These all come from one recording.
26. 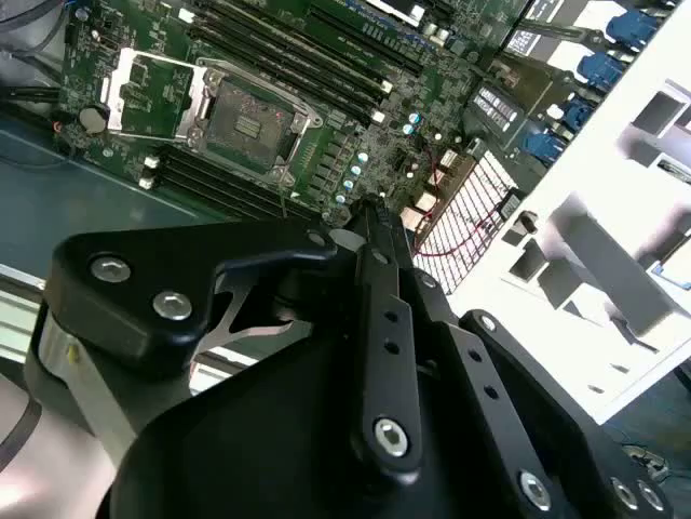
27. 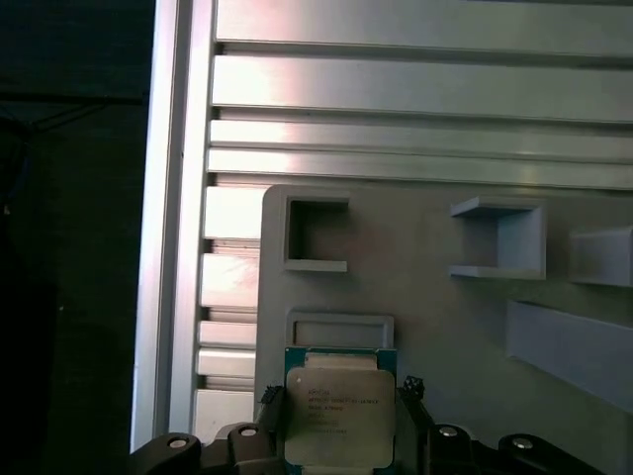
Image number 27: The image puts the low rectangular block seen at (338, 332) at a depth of twenty-one centimetres.
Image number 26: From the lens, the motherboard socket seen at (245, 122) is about thirty-four centimetres away.
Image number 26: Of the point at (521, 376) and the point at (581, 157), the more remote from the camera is the point at (581, 157).
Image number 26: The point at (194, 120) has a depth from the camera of thirty-three centimetres.
